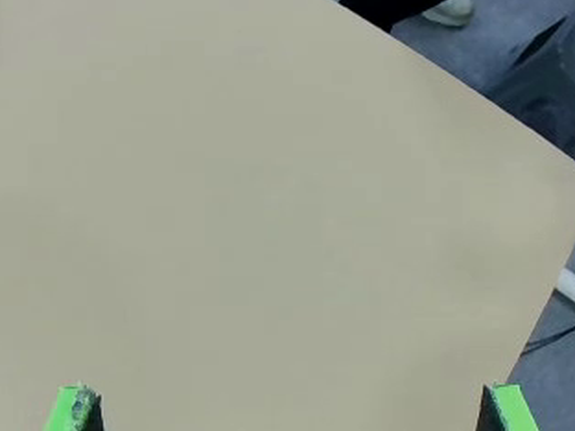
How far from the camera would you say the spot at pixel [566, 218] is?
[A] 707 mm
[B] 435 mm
[A]
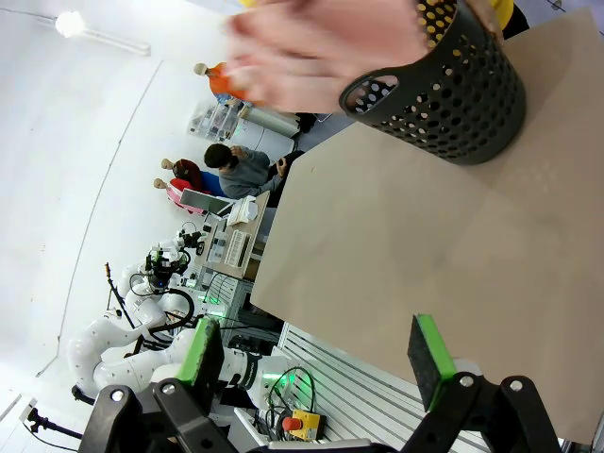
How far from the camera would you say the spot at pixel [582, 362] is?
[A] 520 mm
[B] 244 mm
[B]
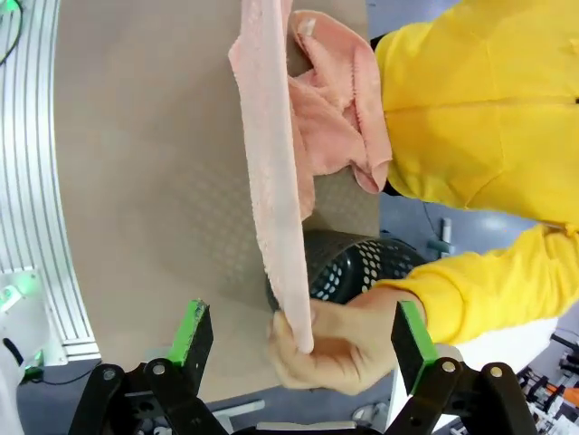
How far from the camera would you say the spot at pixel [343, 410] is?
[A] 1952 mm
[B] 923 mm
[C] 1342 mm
[A]
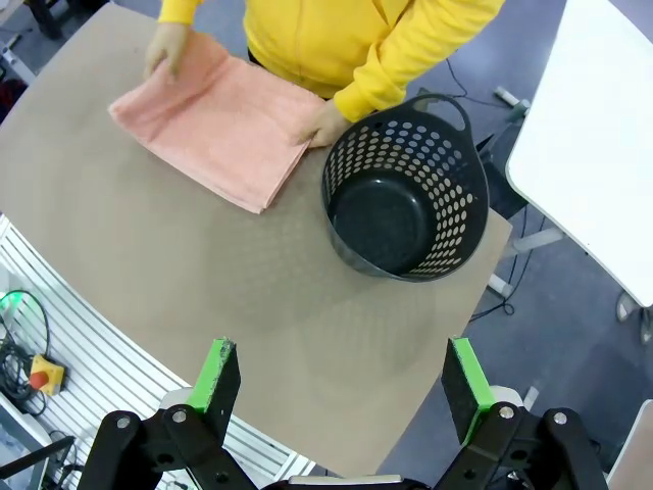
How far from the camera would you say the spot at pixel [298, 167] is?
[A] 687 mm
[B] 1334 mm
[A]
